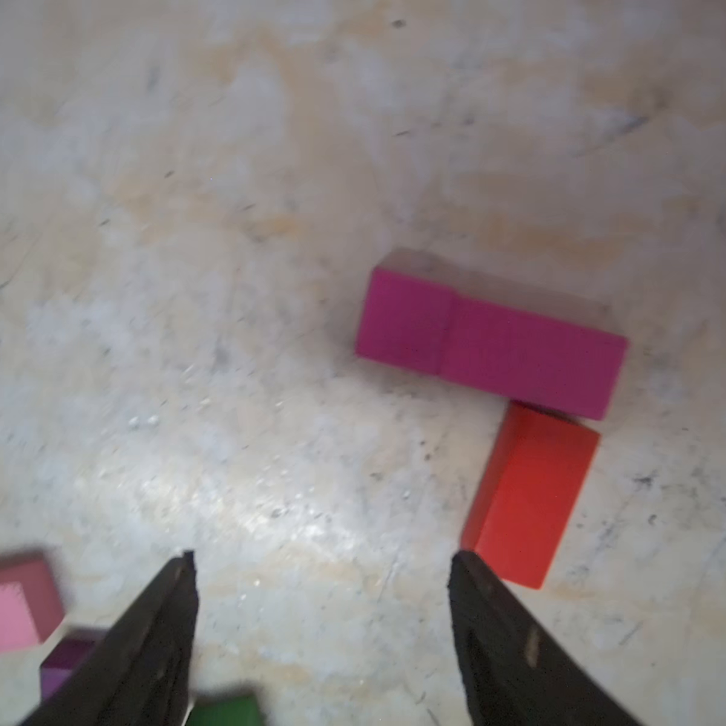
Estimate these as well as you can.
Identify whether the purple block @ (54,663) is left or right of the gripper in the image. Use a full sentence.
The side of the gripper that the purple block @ (54,663) is on is the left.

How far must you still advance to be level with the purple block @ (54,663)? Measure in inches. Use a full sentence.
In the gripper's forward direction, the gap from the tips to the purple block @ (54,663) measures 1.5 in.

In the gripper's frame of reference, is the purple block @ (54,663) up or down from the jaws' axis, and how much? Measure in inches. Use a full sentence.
The TCP, moving up or down in the gripper frame to center on the purple block @ (54,663), needs to go 4.0 in down.

